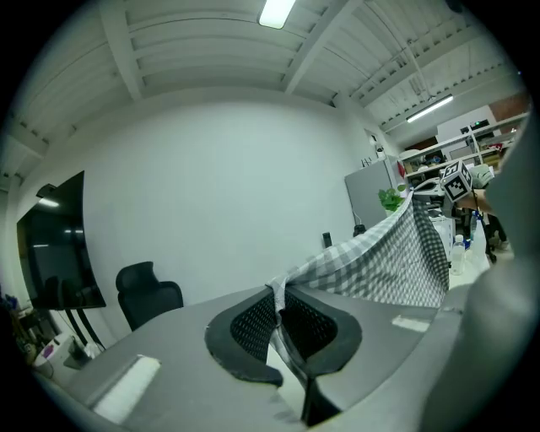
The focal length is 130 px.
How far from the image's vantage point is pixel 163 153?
28.30 inches

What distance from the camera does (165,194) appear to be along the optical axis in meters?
0.72

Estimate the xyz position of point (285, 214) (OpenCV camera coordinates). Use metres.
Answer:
(0.109, -0.026, 1.012)

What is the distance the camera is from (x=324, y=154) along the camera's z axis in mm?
1234

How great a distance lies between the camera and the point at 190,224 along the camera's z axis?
766 mm

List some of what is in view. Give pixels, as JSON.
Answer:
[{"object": "cloth", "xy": [389, 256]}]

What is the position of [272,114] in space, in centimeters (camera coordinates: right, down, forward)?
(0.1, -104.7, 106.9)

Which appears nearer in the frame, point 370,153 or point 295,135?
point 295,135

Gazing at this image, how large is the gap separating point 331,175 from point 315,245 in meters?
0.75

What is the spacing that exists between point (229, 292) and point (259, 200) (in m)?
0.71

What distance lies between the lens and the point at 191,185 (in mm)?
786

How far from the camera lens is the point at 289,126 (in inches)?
44.11

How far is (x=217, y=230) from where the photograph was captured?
82.6cm

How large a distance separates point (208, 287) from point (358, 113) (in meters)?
2.71

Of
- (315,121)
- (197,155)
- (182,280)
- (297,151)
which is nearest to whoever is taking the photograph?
(182,280)

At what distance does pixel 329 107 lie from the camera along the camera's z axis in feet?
4.70

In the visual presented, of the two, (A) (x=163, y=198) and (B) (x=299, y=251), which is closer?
(A) (x=163, y=198)

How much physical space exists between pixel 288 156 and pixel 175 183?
3.064 ft
